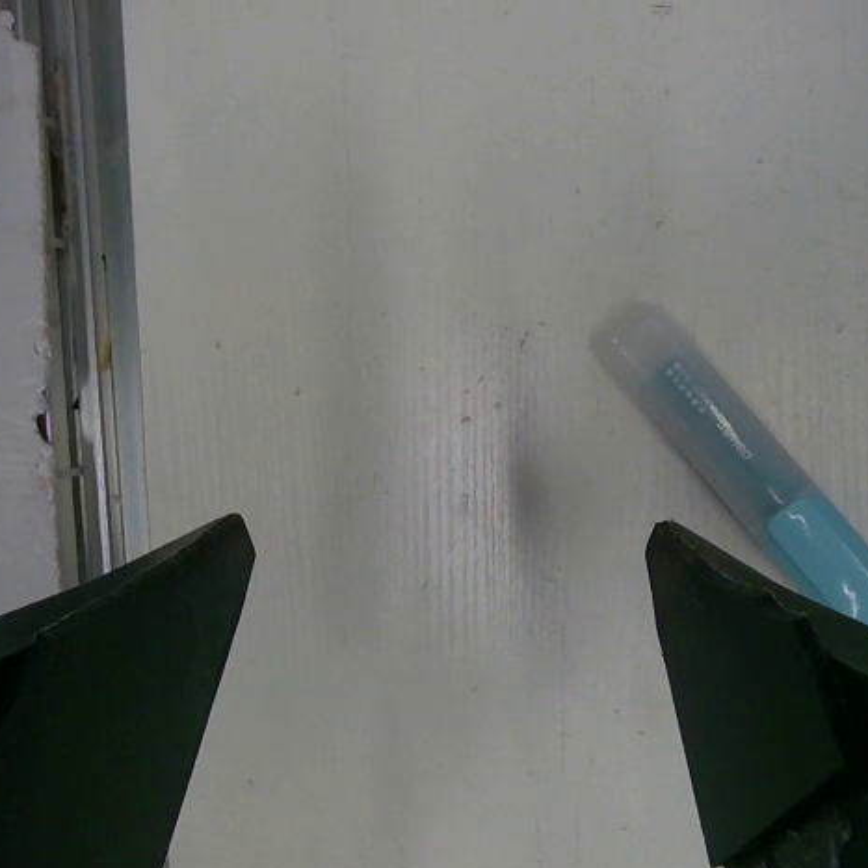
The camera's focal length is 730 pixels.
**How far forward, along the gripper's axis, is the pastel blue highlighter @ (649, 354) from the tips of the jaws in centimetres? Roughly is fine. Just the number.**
9

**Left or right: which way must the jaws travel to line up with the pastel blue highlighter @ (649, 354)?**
right

